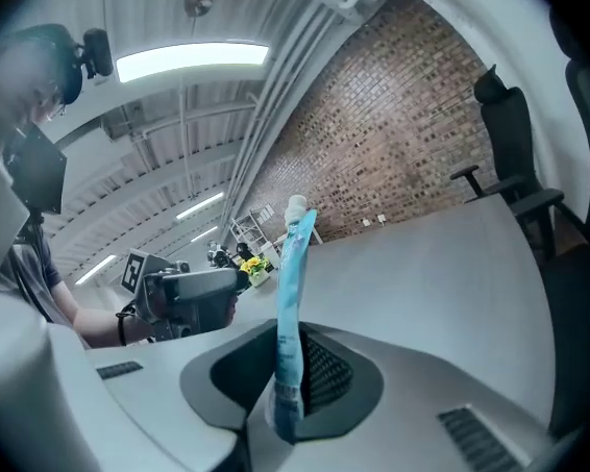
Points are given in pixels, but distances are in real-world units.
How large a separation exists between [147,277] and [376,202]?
222.6cm

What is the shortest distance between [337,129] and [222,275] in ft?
7.237

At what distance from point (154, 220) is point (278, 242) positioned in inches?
126.09

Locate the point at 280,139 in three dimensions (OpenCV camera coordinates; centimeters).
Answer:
(-23.4, -168.5, 245.8)

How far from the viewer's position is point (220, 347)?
0.064 m

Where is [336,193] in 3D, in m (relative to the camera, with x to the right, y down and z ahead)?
(0.628, -0.651, 2.303)

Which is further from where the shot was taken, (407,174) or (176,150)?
(176,150)

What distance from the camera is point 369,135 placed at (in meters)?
1.534

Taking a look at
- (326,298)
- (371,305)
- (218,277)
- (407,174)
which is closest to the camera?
(218,277)

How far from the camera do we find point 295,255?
0.366ft

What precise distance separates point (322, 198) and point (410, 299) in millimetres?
2424

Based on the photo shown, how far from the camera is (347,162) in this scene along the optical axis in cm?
191.0

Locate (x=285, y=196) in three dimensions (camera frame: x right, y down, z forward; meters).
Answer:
(-0.205, -0.833, 3.216)

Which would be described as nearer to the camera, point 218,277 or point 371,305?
point 218,277

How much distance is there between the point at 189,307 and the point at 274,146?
10.035ft

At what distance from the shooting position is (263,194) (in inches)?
148.69

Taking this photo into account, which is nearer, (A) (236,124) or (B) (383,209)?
(B) (383,209)

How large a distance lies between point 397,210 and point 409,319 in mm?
1940

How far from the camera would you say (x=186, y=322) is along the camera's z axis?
167mm

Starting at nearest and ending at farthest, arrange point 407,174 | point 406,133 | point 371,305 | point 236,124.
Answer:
point 371,305 → point 406,133 → point 407,174 → point 236,124

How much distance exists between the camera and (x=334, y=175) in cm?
216.7

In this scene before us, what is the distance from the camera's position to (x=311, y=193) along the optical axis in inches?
105.11

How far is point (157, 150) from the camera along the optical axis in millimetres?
1671
